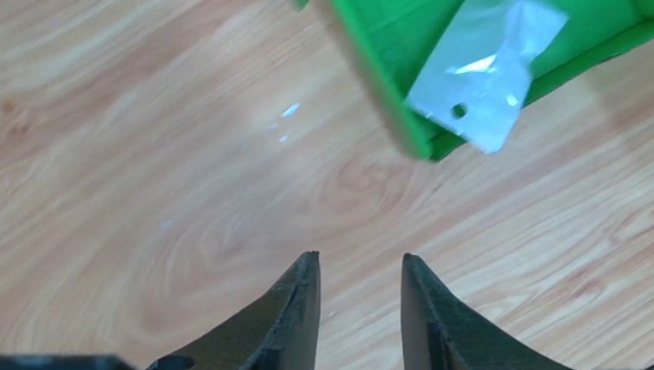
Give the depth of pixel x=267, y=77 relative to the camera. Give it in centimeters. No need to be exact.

Measured from the camera, pixel x=267, y=77 is 24 centimeters away.

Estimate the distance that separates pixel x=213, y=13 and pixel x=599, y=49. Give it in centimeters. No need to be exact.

The direct distance between pixel x=213, y=13 and pixel x=599, y=49 works out to 17 centimeters.

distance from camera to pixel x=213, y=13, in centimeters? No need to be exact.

The distance from the camera to pixel x=213, y=13 is 23 centimeters.

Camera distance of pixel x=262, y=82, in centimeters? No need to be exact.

Pixel x=262, y=82 has a depth from the camera of 24 centimeters.

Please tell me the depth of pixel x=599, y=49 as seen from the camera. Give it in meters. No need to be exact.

Pixel x=599, y=49 lies at roughly 0.22 meters from the camera.

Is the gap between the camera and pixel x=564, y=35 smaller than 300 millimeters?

Yes.

